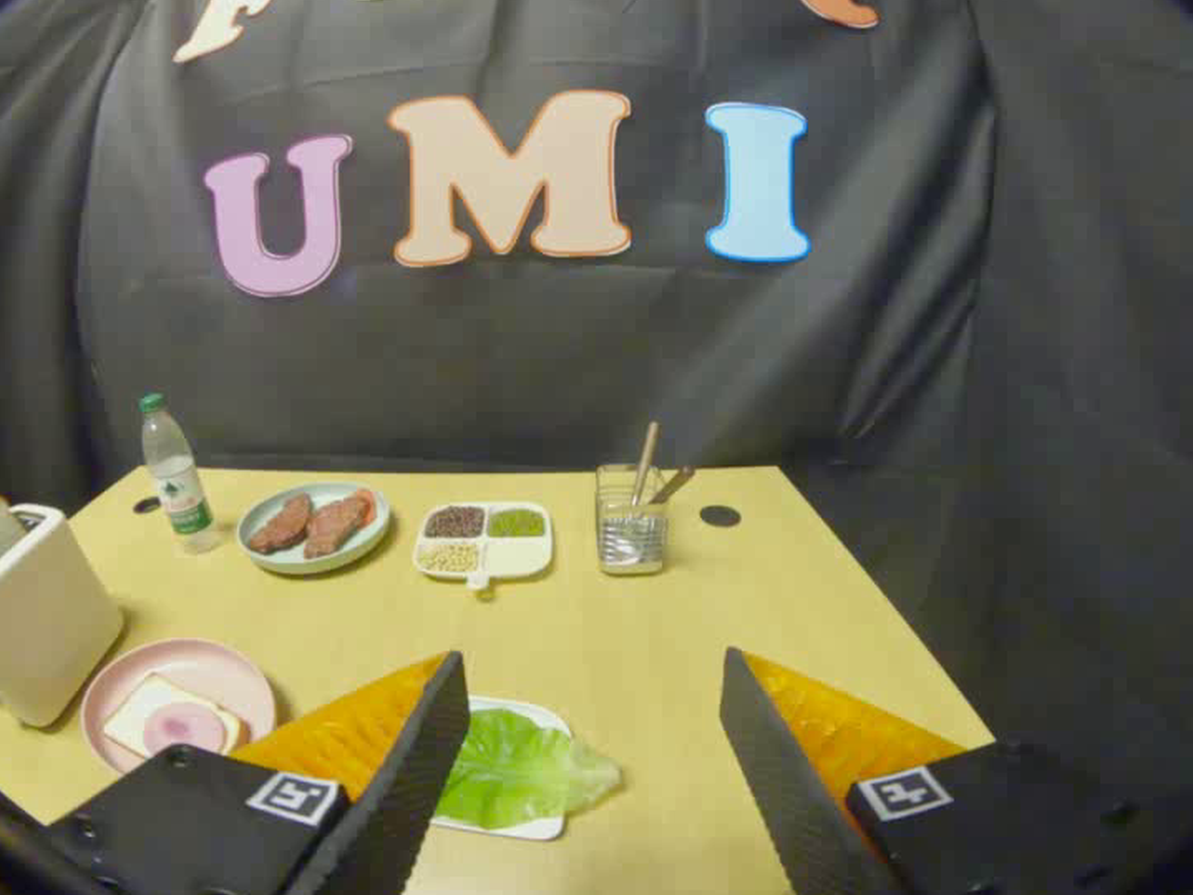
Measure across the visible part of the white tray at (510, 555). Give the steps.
Physical size ~ 16.7 cm
Edge pixels: (415, 543), (553, 547)
Size in the image = sqrt((553 - 415)**2 + (547 - 543)**2) = 138 px
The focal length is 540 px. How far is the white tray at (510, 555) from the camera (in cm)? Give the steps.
Distance from the camera = focal length * physical size / size in the image = 540 * 16.7 / 138 = 65.3 cm
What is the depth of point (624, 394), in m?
0.855
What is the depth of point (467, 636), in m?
0.485
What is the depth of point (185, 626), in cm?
42.2
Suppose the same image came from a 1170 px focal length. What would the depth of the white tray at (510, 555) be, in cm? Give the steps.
Distance from the camera = focal length * physical size / size in the image = 1170 * 16.7 / 138 = 141.6 cm
